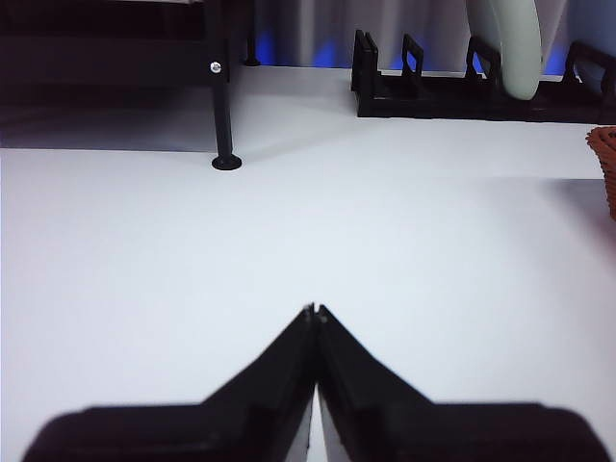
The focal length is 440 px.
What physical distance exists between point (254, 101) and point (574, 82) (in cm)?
45.0

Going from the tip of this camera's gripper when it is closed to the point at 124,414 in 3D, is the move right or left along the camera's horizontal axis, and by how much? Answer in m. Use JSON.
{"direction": "left", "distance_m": 0.024}

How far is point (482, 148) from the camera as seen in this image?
47.7 centimetres

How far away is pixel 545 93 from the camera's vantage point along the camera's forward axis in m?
0.58

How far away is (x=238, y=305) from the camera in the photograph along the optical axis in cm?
27.1

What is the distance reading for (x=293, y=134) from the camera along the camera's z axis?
49.2 centimetres

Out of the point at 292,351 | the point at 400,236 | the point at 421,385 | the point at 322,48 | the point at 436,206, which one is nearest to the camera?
the point at 292,351

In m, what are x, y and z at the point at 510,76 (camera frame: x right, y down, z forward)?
(0.229, -0.182, 0.516)

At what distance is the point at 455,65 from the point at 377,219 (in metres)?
0.49

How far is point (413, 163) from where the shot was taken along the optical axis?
1.456 ft

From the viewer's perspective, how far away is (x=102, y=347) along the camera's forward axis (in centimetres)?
24.1

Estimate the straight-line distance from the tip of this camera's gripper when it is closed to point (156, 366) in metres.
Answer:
0.14

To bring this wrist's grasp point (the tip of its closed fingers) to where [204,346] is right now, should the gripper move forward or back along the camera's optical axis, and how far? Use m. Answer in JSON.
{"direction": "forward", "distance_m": 0.112}

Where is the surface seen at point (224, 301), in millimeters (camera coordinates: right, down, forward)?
(-57, 44, 273)

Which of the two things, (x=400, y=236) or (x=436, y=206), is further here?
(x=436, y=206)

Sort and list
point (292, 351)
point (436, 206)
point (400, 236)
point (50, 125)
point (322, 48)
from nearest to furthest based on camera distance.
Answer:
point (292, 351) < point (400, 236) < point (436, 206) < point (50, 125) < point (322, 48)

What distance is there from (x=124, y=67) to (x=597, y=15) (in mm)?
551

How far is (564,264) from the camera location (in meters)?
0.32

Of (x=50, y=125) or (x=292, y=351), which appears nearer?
(x=292, y=351)

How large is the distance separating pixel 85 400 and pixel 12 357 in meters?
0.05

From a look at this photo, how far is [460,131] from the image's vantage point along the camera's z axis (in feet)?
1.69

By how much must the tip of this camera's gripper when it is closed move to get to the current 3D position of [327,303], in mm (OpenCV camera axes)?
(8, 19, 143)

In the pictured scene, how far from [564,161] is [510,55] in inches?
5.43

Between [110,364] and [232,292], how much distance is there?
80mm

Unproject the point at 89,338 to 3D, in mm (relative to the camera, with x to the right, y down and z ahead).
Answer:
(-126, 60, 246)

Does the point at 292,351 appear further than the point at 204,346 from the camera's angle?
No

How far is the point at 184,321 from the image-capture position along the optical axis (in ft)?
0.85
